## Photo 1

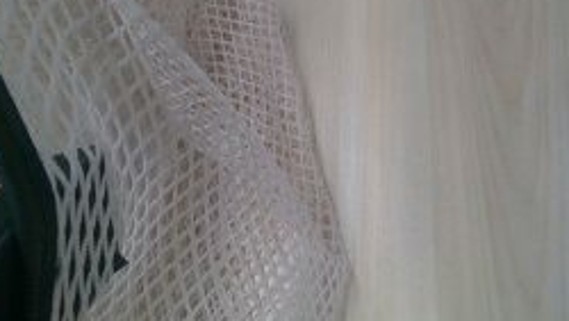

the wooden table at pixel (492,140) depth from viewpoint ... 8.3 inches.
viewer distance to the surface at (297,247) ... 8.1 inches.
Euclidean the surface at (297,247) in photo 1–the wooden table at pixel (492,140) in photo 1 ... 3.8 inches.
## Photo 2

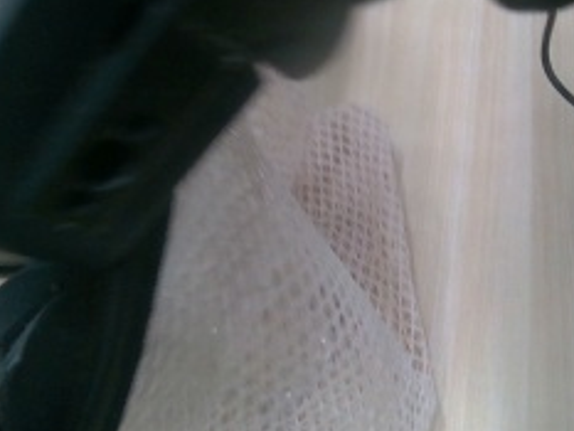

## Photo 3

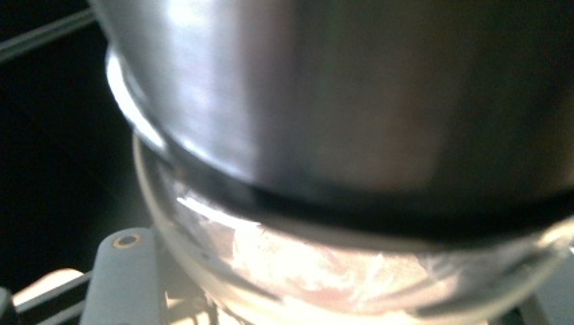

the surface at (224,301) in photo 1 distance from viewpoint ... 8.2 inches.
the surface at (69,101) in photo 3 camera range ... 32.9 inches.
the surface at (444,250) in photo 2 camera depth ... 9.5 inches.
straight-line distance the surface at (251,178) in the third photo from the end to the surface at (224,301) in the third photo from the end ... 2.0 inches.
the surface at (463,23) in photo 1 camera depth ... 9.0 inches.
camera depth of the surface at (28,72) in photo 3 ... 32.3 inches.
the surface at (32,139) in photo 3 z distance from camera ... 32.4 inches.
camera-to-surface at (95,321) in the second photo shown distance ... 3.1 inches.
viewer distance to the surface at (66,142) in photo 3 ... 33.2 inches.
